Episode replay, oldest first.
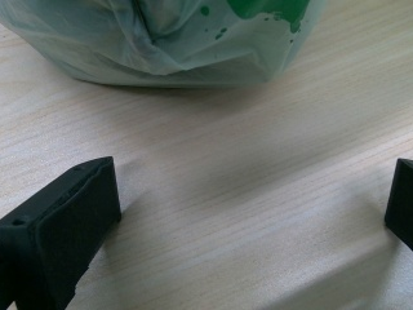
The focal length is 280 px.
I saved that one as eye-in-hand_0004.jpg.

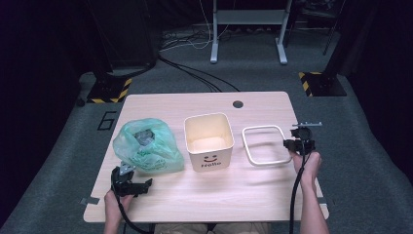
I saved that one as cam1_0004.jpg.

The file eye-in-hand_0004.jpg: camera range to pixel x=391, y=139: 10.7 centimetres.
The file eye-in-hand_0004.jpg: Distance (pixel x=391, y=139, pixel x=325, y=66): 4.3 centimetres.
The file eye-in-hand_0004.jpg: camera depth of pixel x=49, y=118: 12.0 centimetres.
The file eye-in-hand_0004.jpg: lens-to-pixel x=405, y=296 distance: 8.3 centimetres.
